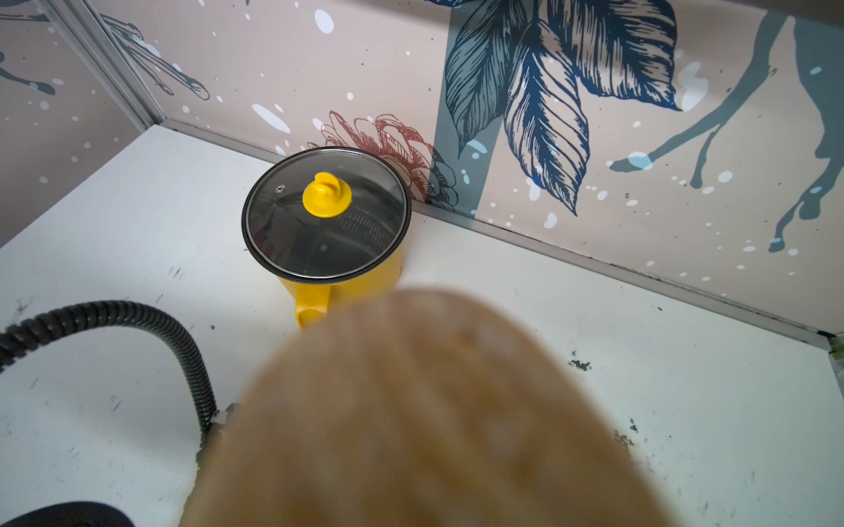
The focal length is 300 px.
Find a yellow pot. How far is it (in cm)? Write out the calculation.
Pixel: (326, 209)
Endpoints: (256, 258), (408, 194)
Size in pixels = √((408 - 256)² + (258 - 194)²) = 165 px
Real size ≈ 16.6 cm
Distance from the camera = focal length · real size / size in pixels = 300 · 16.6 / 165 = 30.2 cm
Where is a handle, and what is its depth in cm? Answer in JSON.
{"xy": [312, 297], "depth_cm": 27.2}
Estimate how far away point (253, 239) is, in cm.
29.0
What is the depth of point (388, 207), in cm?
32.3
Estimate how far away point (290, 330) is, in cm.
37.3
